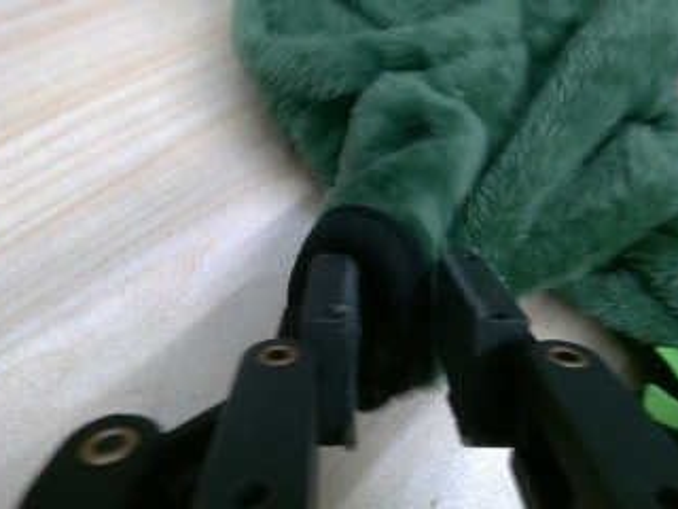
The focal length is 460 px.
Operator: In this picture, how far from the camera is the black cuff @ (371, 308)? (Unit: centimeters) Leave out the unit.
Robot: 9.4
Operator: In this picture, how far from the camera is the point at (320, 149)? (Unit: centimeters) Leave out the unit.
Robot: 12.8
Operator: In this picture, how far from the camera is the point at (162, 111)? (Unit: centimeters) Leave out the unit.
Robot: 14.1
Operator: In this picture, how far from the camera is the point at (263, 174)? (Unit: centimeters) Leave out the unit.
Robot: 13.9
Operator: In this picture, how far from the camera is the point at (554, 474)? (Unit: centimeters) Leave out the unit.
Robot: 6.3
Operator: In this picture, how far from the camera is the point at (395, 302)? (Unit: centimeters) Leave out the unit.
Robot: 9.2
